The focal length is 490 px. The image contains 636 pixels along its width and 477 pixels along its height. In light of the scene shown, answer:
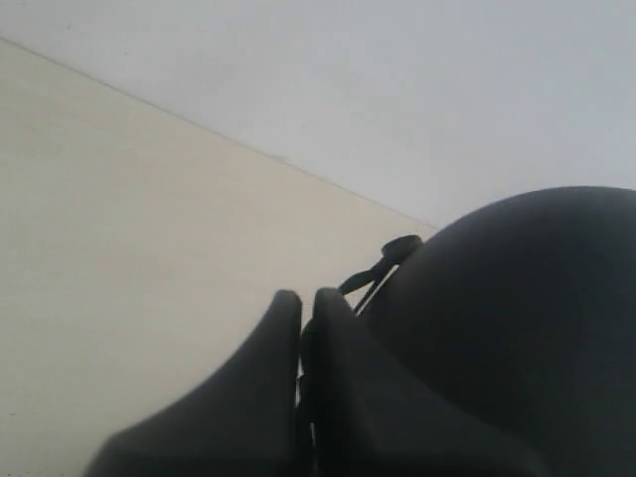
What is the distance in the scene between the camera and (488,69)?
1.675ft

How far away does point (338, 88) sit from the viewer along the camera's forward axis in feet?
1.739

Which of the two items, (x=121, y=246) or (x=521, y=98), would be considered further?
(x=521, y=98)

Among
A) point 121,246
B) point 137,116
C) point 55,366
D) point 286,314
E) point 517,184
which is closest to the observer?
point 286,314

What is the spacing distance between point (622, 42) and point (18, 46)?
0.583 m

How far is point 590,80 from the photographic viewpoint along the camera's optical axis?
527mm

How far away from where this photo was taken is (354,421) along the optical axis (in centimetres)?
6.5

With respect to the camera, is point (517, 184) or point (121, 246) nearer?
point (121, 246)

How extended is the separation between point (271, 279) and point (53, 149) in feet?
0.815

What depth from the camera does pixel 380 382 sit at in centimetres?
7.6

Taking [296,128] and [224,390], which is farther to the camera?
[296,128]

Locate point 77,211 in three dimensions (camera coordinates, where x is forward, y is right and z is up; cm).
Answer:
(43.4, -21.0, 0.4)

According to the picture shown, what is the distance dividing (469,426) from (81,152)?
48.0cm

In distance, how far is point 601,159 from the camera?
0.651 meters

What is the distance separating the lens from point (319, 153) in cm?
62.1

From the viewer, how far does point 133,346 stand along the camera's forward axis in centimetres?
40.4

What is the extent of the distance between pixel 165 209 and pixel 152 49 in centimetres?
15.5

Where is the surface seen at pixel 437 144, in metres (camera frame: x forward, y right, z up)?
(0.613, 0.152, 0.090)

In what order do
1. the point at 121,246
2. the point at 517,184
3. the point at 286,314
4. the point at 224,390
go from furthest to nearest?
1. the point at 517,184
2. the point at 121,246
3. the point at 286,314
4. the point at 224,390

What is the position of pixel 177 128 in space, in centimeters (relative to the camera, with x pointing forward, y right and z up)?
(56.6, -16.0, 10.1)

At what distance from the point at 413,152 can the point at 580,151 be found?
0.707ft

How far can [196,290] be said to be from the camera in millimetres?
471

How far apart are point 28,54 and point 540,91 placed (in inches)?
20.74
